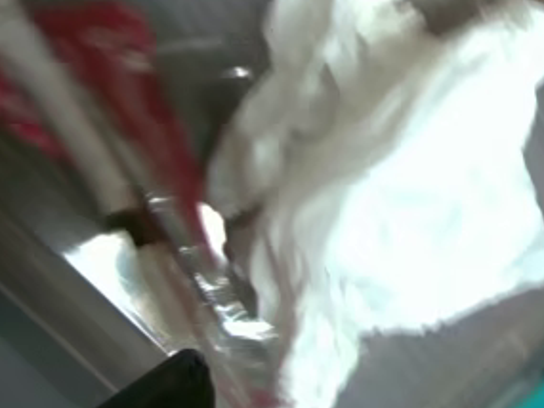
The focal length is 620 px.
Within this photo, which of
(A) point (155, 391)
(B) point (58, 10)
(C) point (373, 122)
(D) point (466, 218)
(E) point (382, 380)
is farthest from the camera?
(E) point (382, 380)

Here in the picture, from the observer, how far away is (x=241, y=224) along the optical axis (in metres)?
0.186

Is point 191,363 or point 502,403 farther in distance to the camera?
point 502,403

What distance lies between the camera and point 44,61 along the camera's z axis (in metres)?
0.181

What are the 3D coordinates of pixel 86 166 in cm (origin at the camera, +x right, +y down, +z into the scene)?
(-4.7, -1.0, 17.5)

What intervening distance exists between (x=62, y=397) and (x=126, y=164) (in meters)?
0.090

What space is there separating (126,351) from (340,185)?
9.8 cm

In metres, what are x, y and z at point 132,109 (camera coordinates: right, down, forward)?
(-0.038, -0.027, 0.184)

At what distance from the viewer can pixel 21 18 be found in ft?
0.606

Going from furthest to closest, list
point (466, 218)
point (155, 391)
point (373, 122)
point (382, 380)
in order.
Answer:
point (382, 380), point (466, 218), point (373, 122), point (155, 391)

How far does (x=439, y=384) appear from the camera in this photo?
25.0cm

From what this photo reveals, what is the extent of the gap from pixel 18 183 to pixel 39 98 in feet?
0.104

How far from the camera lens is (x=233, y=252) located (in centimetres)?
18.3

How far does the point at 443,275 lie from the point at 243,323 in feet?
0.255

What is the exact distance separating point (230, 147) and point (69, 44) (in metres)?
0.051

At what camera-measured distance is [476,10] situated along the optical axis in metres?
0.212

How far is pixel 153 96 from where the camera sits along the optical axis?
0.192m

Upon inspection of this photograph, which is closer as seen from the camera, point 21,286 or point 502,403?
point 21,286

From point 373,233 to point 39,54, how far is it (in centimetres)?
10.6

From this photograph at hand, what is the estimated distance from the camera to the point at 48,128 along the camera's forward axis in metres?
0.180

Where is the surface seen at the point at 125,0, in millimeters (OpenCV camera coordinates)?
(-42, -60, 190)

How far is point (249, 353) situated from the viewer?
0.181 meters

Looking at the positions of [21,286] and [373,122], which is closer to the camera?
[373,122]
